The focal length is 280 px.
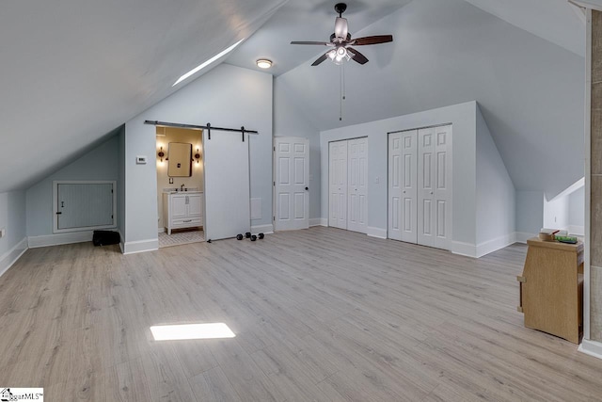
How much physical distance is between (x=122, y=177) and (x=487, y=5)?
5.34 meters

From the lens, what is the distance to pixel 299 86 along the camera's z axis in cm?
597

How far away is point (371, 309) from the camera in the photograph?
253 cm

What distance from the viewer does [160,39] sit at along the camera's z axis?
1.64 meters

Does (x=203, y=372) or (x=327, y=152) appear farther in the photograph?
(x=327, y=152)

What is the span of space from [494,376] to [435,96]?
12.9 feet

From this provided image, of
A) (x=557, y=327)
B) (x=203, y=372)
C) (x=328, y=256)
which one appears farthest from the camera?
(x=328, y=256)

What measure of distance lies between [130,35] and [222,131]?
4.12 meters

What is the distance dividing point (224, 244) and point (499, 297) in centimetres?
404

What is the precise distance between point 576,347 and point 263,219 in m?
4.90

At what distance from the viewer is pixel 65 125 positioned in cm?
232

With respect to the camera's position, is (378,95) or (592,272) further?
(378,95)

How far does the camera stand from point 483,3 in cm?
268

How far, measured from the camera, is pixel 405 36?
12.5 ft

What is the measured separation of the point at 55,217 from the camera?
5.02 m

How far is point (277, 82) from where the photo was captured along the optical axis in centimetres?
619

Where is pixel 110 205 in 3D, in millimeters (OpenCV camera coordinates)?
(-3739, 92, 5582)

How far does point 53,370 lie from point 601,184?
357 centimetres

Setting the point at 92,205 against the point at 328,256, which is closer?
the point at 328,256

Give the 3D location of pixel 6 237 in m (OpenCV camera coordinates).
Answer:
(-3.84, 0.48, 3.70)

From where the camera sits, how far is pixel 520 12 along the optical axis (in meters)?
2.46

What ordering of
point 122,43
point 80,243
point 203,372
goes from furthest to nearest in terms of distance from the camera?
point 80,243, point 203,372, point 122,43

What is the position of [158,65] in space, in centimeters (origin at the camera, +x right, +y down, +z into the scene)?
(-113, -108, 226)
